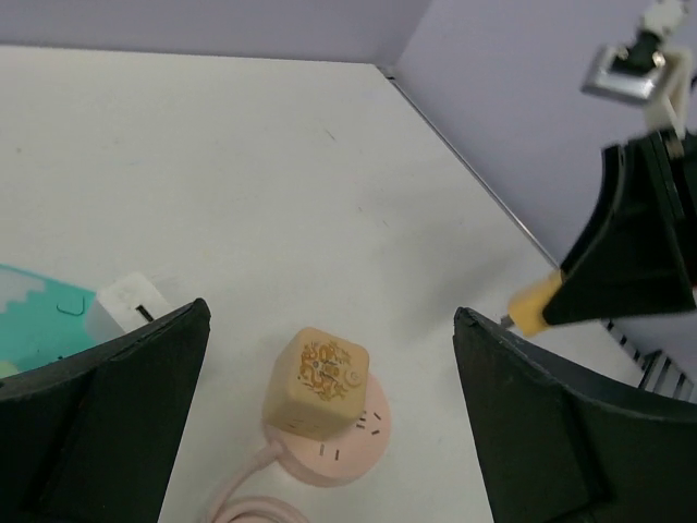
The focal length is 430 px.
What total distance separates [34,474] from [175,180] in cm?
40.4

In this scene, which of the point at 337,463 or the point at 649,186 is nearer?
the point at 649,186

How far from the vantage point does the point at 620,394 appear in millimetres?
76

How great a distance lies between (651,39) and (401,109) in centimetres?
54.3

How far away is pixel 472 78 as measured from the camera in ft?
2.524

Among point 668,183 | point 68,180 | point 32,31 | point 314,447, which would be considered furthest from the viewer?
point 32,31

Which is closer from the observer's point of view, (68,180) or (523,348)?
(523,348)

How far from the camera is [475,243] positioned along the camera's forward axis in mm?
621

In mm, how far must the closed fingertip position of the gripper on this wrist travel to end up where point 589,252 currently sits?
192

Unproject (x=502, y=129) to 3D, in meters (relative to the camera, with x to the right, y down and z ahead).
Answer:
(0.279, -0.242, 0.759)

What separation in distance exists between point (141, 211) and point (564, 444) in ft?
1.312

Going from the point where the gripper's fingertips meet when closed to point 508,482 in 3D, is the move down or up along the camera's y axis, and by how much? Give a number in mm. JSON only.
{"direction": "down", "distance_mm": 34}

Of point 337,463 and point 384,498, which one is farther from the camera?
point 384,498

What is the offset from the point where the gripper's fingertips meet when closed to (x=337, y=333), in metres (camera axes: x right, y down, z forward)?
(-0.004, 0.050, 0.268)

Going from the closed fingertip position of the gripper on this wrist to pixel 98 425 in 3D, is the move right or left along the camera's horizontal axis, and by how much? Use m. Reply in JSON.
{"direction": "left", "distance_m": 0.043}

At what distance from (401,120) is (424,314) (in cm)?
39.1

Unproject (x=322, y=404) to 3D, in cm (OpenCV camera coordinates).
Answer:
(-1.5, 9.0, 27.2)

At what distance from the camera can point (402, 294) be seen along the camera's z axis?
0.490 m

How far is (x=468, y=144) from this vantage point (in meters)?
0.812

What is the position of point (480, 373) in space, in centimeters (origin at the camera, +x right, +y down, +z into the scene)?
(3.8, 3.1, 12.0)

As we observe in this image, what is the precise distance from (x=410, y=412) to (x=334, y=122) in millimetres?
425

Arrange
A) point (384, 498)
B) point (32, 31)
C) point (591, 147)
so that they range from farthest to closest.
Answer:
1. point (591, 147)
2. point (32, 31)
3. point (384, 498)

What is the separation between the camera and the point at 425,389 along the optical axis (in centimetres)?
42.8

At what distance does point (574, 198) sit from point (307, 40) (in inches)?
20.04

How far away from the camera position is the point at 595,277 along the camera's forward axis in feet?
0.858

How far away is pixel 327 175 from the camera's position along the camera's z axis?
1.804 feet

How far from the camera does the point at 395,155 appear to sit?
2.158ft
